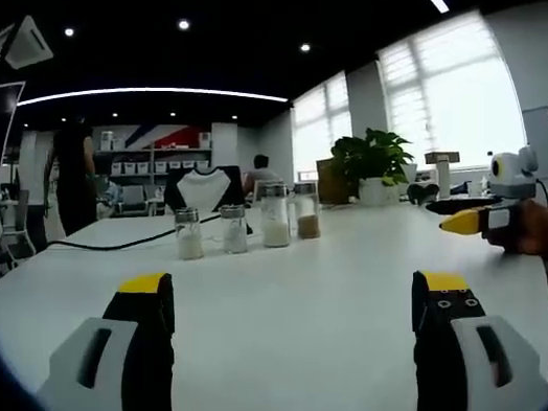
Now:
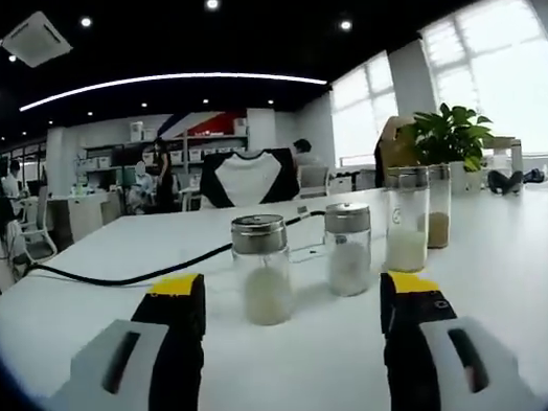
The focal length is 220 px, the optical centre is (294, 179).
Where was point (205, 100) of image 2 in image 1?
[172, 114]
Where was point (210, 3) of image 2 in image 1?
[183, 24]
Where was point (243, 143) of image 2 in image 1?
[206, 157]
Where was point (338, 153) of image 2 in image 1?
[296, 168]
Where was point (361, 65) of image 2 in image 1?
[320, 84]
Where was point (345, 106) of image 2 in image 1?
[304, 123]
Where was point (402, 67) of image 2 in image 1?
[358, 87]
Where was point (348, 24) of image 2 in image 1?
[308, 47]
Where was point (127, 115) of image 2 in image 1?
[98, 124]
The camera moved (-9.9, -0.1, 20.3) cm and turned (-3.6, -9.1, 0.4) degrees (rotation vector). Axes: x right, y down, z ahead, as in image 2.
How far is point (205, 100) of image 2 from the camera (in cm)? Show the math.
Same point in image 1: (172, 114)
Lens distortion: too large to triangulate
Depth by eye ~ 470.2 cm
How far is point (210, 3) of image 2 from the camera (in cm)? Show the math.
Same point in image 1: (183, 24)
Lens distortion: too large to triangulate
Depth by eye ~ 153.1 cm
